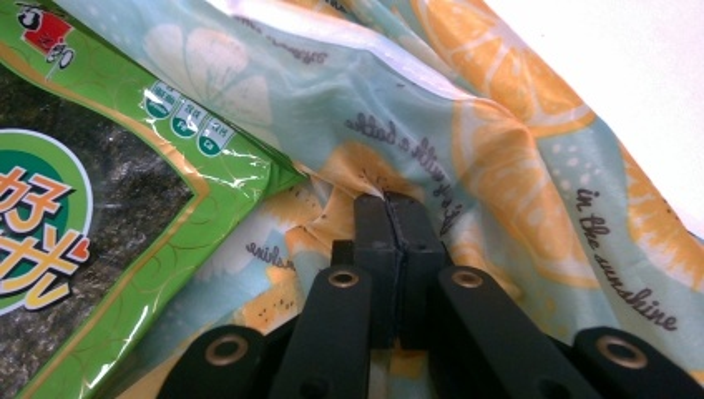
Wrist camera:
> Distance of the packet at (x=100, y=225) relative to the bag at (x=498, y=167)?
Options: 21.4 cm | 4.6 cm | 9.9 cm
9.9 cm
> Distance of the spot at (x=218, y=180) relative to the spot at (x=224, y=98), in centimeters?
2.1 cm
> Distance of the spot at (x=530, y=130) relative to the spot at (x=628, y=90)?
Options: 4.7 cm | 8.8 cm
8.8 cm
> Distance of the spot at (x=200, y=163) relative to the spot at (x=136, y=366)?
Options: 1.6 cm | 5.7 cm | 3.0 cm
5.7 cm
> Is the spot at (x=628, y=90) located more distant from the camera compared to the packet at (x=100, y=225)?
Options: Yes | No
Yes
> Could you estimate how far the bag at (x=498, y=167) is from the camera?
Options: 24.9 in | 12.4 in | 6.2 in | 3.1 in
3.1 in
